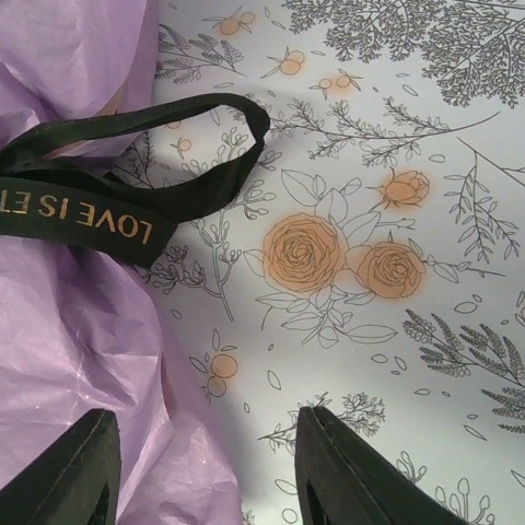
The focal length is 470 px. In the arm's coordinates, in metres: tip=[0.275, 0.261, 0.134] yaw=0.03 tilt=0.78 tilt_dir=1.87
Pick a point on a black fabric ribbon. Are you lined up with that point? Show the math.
Black fabric ribbon: pixel (39, 199)
Going straight down, the gripper lands at: (289, 422)
Gap right in the picture ≈ -0.087 m
Gap up in the picture ≈ 0.087 m
Picture right, in the arm's axes = (cos(yaw), sin(yaw)) = (cos(0.03), sin(0.03)) = (1.000, 0.030)
Picture up, in the arm's axes = (-sin(yaw), cos(yaw)) = (-0.030, 1.000)
Move = gap right · picture right + gap up · picture up = -0.087 · (1.000, 0.030) + 0.087 · (-0.030, 1.000) = (-0.090, 0.084) m
Target = tip + move = (0.275, 0.261) + (-0.090, 0.084) = (0.185, 0.345) m
Distance to move = √((-0.090)² + 0.084²) = 0.123 m
Lined up (within 0.02 m)? 0.123 ≥ 0.02, so no
